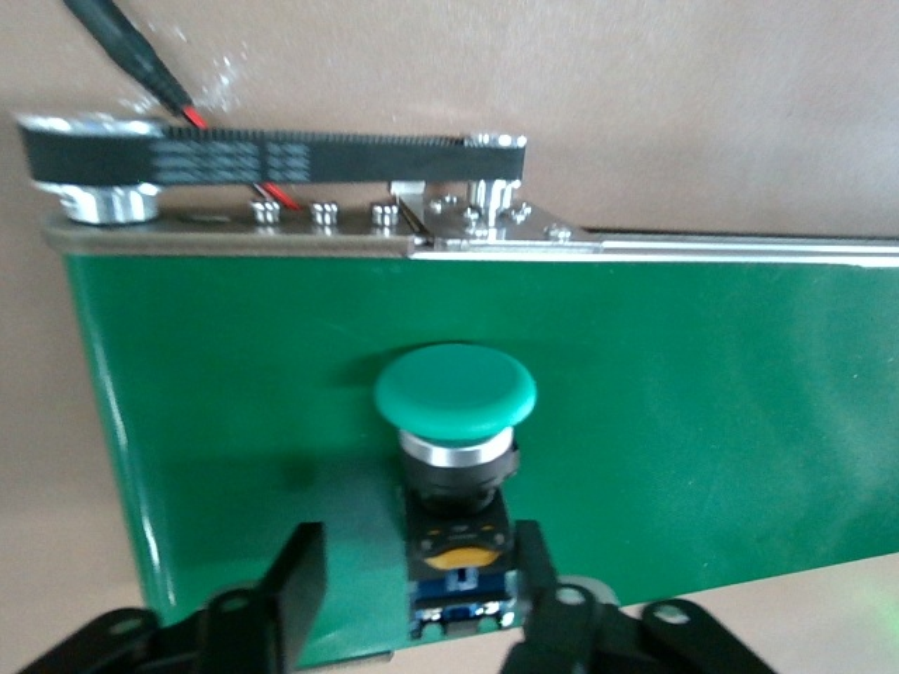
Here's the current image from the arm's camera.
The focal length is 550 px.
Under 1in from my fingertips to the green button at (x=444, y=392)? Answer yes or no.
no
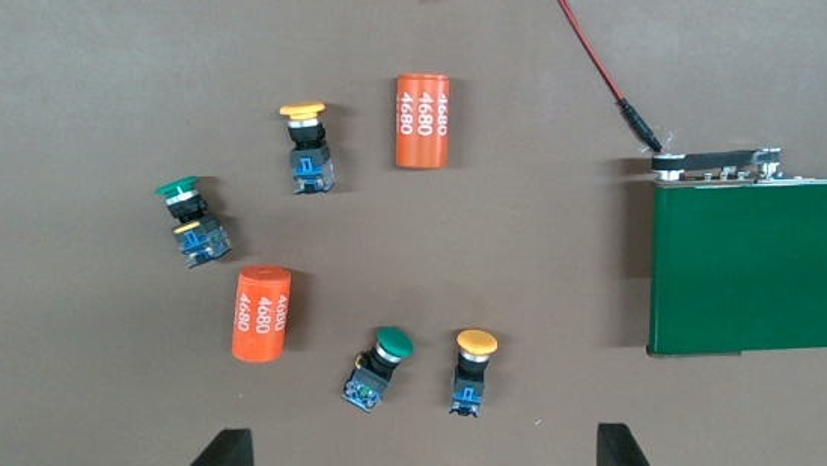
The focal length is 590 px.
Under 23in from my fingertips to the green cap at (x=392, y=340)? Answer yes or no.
yes
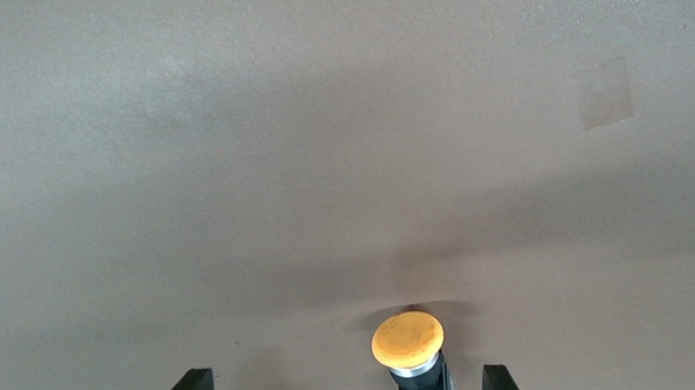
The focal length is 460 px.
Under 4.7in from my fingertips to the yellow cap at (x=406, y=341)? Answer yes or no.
yes
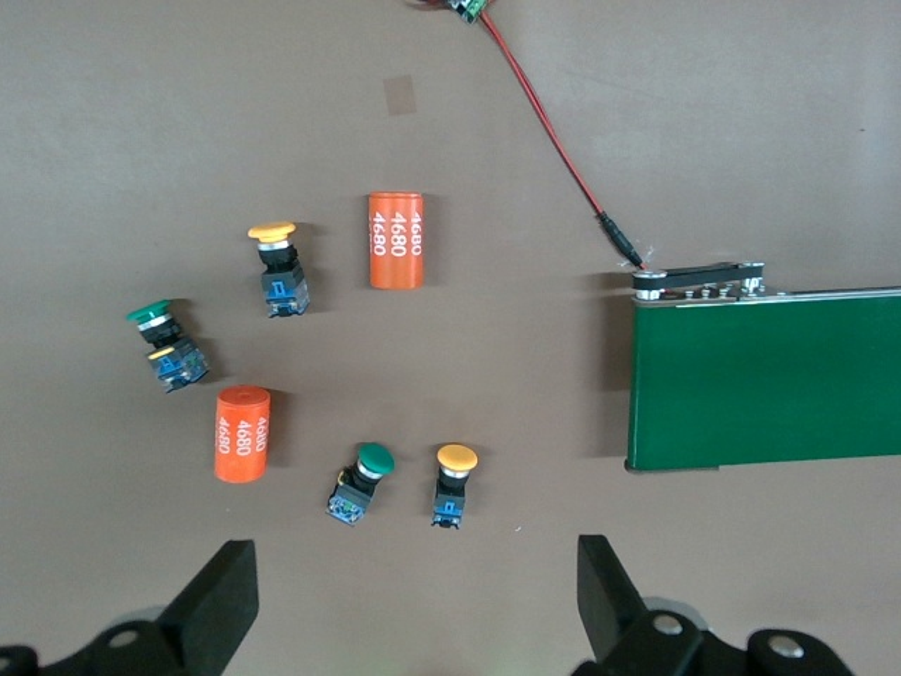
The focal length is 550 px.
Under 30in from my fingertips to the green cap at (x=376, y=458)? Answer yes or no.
yes
